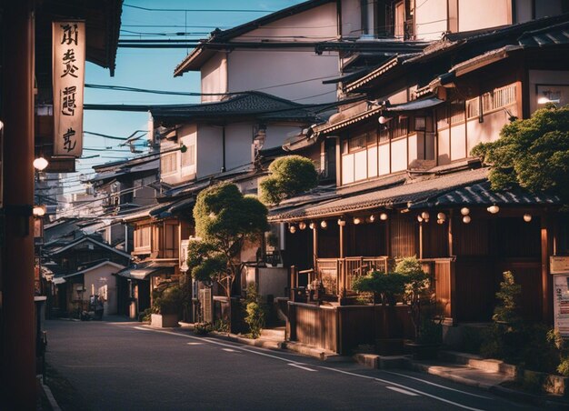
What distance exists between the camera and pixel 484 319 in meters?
25.0

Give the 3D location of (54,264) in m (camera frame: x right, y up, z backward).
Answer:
(-18.29, -4.67, -71.06)

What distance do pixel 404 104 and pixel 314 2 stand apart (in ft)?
94.7

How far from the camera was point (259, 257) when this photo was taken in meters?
41.3

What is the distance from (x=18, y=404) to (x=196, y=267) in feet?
81.5

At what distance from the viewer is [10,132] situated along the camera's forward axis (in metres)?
12.9

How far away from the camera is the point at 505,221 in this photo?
83.0ft

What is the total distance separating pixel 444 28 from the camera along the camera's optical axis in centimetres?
3559

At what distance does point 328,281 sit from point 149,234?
32068 millimetres

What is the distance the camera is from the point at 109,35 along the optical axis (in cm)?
1662

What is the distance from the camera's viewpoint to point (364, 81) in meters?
35.6

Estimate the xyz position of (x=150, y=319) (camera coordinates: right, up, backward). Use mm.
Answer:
(-7893, -6716, -52500)

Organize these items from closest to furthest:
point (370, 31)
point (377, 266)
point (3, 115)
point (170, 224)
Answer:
point (3, 115), point (377, 266), point (370, 31), point (170, 224)

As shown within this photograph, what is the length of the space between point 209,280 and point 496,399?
22392 millimetres

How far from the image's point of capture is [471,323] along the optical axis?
24516mm

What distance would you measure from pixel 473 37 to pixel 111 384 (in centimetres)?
1607

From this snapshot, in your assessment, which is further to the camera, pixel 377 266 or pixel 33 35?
pixel 377 266

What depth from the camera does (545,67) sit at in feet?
79.9

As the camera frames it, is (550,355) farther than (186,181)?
No

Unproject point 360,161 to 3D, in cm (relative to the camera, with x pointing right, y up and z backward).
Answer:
(308, 179, -3616)

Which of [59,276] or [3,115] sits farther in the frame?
[59,276]

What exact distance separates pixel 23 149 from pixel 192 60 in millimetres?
50127

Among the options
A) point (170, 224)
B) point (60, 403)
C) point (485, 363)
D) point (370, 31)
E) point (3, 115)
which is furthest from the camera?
point (170, 224)
